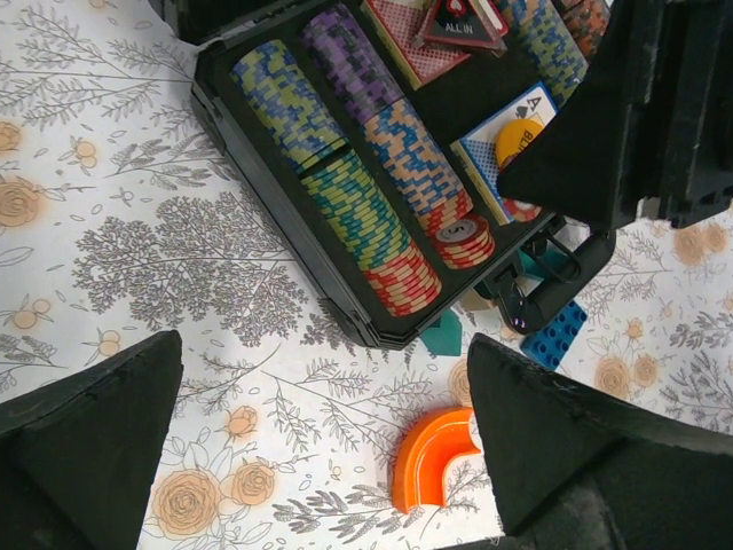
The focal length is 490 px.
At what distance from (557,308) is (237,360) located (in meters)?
0.235

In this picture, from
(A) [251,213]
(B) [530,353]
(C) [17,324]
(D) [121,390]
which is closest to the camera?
(D) [121,390]

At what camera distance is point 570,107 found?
9.04 inches

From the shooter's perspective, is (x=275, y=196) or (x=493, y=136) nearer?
(x=275, y=196)

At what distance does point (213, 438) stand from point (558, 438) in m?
0.254

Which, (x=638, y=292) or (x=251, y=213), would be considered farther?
(x=638, y=292)

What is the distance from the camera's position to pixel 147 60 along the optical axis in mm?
308

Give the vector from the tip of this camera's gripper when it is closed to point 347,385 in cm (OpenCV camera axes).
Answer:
(0.1, 5.6, 19.0)

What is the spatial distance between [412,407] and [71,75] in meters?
0.313

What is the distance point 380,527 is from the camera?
336 millimetres

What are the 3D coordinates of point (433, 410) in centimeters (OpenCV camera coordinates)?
(4.8, 9.9, 36.4)

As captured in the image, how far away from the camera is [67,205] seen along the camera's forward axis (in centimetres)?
27.8

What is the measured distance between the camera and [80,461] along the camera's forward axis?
0.084 meters

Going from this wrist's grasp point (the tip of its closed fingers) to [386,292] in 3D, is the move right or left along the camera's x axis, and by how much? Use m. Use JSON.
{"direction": "right", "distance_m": 0.025}

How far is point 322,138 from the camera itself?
27.8 centimetres

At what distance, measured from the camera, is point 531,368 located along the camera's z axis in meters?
0.113

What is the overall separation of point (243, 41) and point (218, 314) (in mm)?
163

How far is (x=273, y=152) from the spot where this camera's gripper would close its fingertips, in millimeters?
165

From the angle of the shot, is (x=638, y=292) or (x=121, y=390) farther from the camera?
(x=638, y=292)

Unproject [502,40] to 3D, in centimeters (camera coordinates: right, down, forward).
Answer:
(9.6, -16.8, 36.1)

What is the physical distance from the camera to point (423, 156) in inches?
11.90

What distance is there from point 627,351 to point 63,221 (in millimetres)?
456

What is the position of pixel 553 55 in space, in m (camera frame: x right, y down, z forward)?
(0.135, -0.159, 0.367)

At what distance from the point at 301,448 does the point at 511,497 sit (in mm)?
229

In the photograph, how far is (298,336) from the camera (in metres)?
0.328

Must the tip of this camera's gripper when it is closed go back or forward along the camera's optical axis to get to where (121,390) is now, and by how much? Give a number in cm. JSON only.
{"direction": "back", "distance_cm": 4.8}

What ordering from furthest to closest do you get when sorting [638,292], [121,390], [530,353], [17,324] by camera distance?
[638,292], [530,353], [17,324], [121,390]
